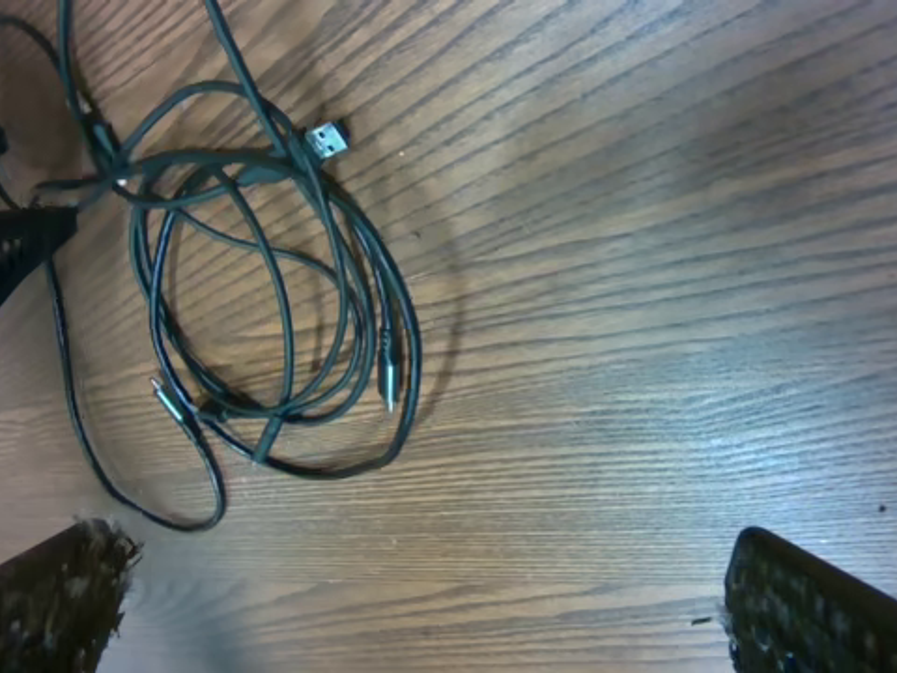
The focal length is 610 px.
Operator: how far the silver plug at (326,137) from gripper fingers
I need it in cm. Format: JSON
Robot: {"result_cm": 17.8}
